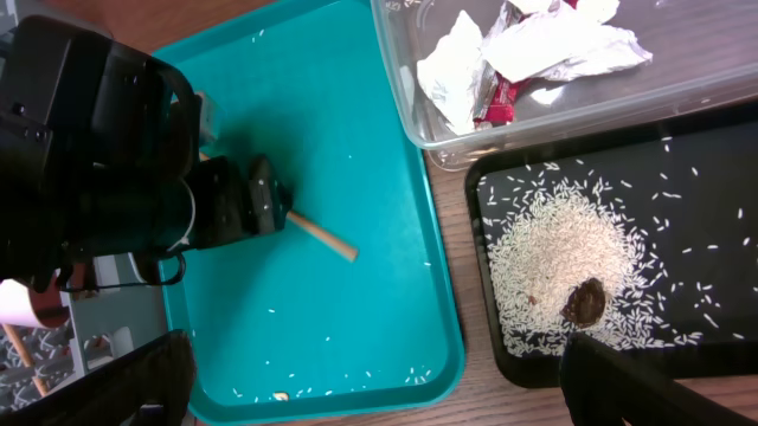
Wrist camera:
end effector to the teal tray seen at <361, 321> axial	8.8 inches.
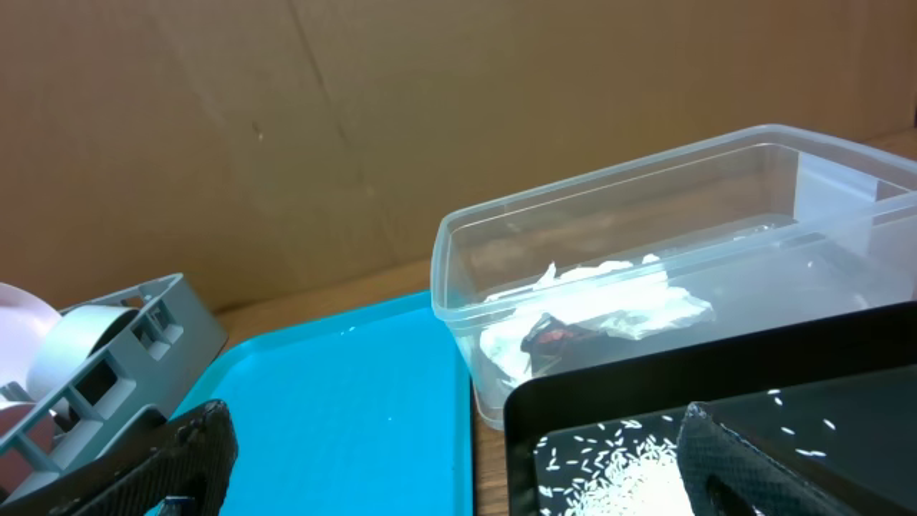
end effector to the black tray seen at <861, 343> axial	6.2 inches.
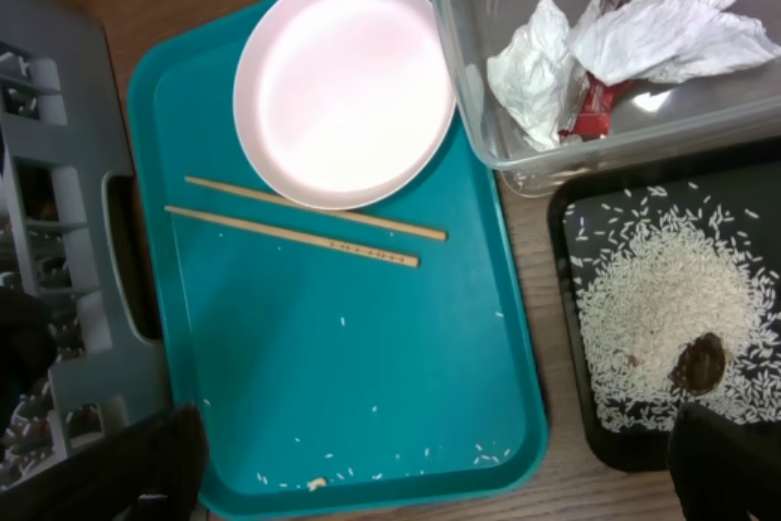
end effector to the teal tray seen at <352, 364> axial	9.5 inches.
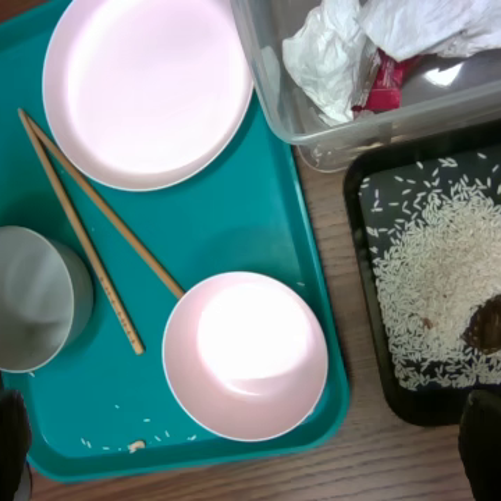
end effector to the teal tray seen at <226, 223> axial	10.6 inches.
